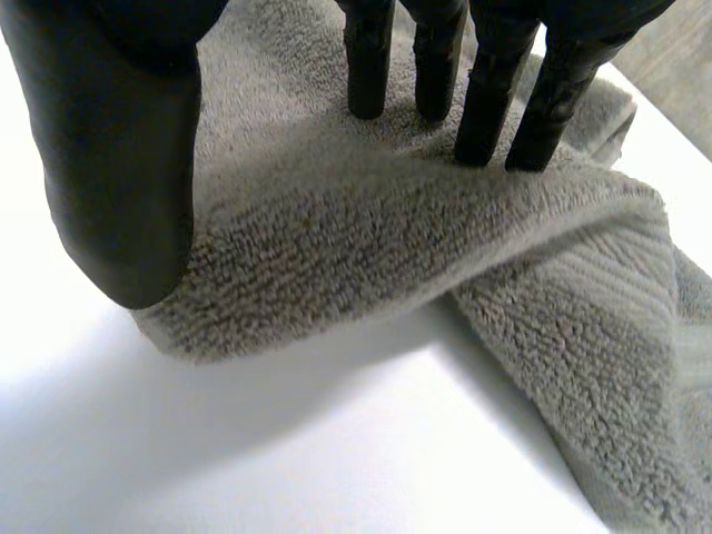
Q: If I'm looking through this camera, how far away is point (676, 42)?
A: Estimated at 61.2 centimeters.
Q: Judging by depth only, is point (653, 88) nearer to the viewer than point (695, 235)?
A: no
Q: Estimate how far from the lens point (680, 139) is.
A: It's about 59.8 centimeters away.
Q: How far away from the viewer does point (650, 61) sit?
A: The camera is 63.8 centimeters from point (650, 61).
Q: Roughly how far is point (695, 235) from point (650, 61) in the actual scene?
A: Straight line: 32.3 centimeters.
